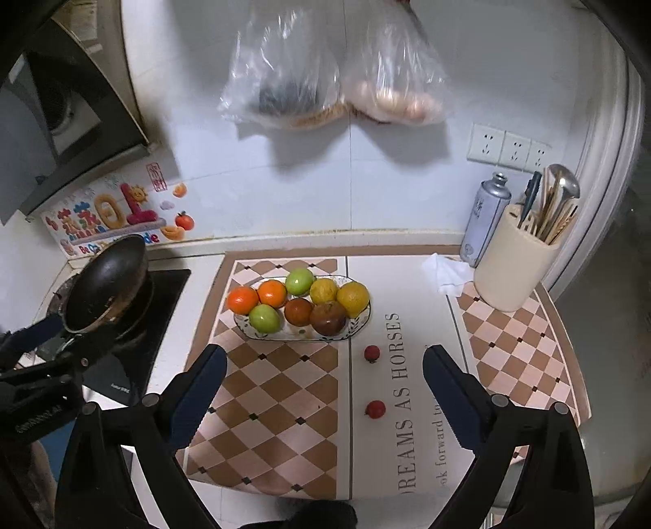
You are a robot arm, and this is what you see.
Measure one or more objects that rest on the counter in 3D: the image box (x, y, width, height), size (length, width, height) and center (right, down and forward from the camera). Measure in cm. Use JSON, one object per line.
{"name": "white cloth", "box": [422, 254, 52, 43], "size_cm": [13.1, 10.1, 1.7], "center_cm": [29.2, 2.3, 54.5]}

